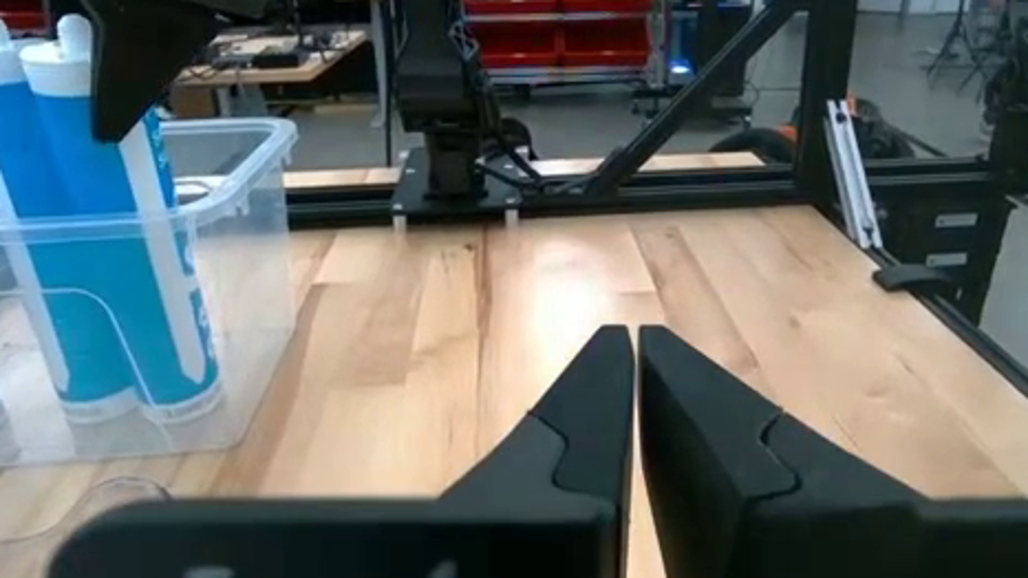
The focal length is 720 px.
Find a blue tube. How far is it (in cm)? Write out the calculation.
Position in the image: (115, 175)
Edges: (68, 16), (181, 419)
Span in pixels = sqrt((181 - 68)**2 + (419 - 16)**2) = 419 px
Actual span ~ 21.1 cm
Depth = focal length * actual span / span in pixels = 720 * 21.1 / 419 = 36.3 cm
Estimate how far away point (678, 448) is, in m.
0.08
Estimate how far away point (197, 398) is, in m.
0.38
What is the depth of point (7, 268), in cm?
33.3
